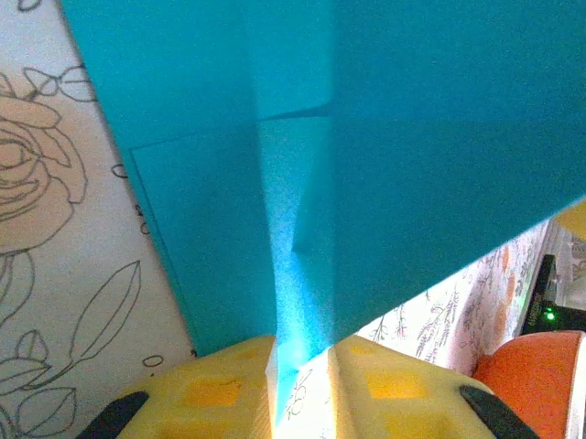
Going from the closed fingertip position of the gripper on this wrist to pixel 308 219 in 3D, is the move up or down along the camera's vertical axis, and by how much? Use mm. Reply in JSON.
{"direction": "up", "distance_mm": 34}

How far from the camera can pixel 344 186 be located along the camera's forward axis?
9.6 centimetres

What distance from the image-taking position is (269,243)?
91mm

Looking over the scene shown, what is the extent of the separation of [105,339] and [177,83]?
0.05m

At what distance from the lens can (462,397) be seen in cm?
6.0

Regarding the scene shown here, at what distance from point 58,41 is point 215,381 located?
0.226 feet

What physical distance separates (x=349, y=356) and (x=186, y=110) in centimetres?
6.2

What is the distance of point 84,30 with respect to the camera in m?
0.06

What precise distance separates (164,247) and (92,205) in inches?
0.65

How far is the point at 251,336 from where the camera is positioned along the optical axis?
0.09m

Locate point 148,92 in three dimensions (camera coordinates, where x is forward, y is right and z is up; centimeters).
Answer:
(6.8, -2.8, 2.4)

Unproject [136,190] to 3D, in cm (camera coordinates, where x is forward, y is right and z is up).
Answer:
(7.1, -3.2, 0.6)

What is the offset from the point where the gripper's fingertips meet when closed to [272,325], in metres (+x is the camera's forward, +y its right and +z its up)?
(0.003, -0.008, 0.006)

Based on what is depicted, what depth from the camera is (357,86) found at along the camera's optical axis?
9.3 centimetres

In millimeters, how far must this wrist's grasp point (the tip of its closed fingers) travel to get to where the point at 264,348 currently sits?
16

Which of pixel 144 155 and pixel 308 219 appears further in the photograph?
pixel 308 219

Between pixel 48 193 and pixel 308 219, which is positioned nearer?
pixel 48 193

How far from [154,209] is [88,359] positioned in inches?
1.22

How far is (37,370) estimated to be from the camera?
61mm

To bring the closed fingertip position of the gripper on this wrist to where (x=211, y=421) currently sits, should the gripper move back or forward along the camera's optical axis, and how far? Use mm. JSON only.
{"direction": "back", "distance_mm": 35}

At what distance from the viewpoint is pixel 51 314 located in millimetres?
62

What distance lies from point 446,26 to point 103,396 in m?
0.12

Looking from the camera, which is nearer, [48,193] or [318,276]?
[48,193]

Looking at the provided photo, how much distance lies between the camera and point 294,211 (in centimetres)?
9.3

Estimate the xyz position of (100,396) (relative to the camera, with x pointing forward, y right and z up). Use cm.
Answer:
(6.8, -3.8, -3.4)
